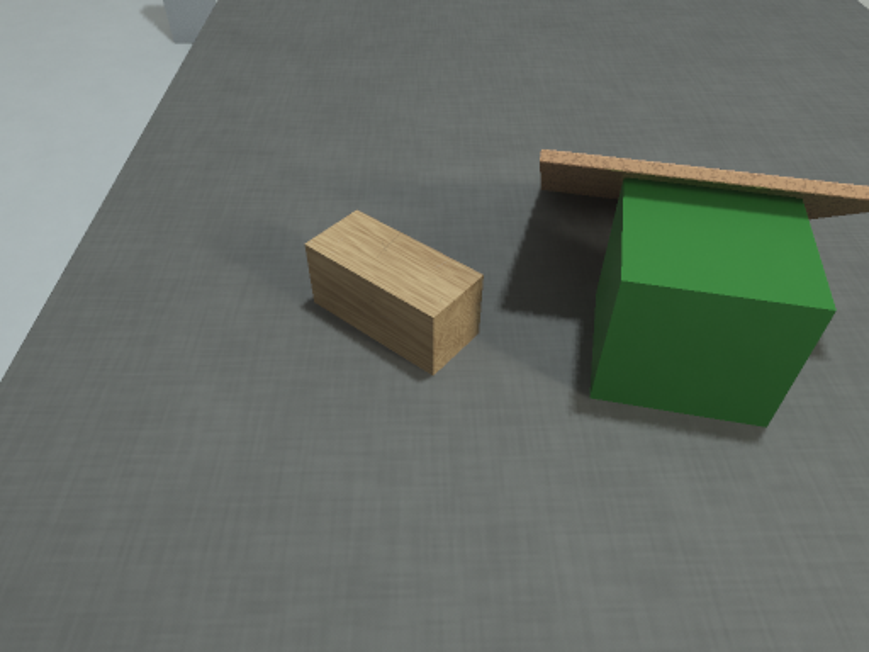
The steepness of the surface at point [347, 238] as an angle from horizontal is 0°.
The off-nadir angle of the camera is 45°.
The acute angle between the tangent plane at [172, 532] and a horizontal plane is 0°.
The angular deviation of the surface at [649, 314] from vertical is 0°.
